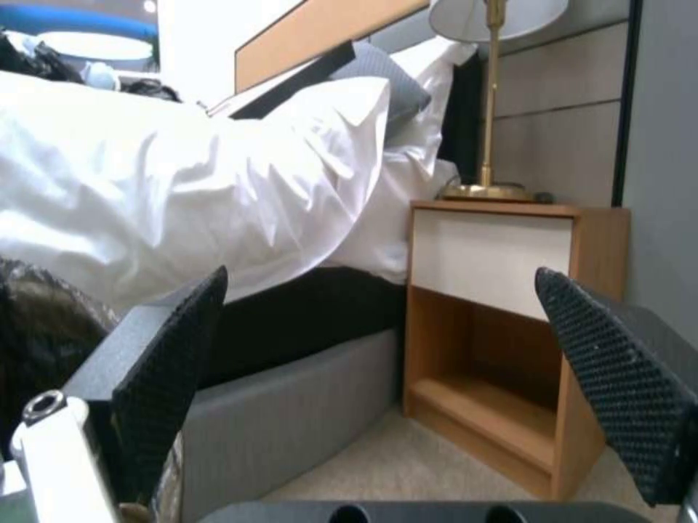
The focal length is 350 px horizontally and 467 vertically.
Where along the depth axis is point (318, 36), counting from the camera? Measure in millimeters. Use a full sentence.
In this image, the depth of point (318, 36) is roughly 1540 mm.

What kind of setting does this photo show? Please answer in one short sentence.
It shows a bedroom-like space with a bed covered in white bedding.

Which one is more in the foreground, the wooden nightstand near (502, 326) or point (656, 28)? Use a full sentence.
Comparing the wooden nightstand near (502, 326) and point (656, 28), the smaller distance from the camera belongs to point (656, 28).

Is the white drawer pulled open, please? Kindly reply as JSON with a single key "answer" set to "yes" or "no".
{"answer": "no"}

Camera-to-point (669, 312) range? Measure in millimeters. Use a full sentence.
Looking through the camera, point (669, 312) is about 753 mm away.

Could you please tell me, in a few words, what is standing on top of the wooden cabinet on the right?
A brass-coloured table lamp

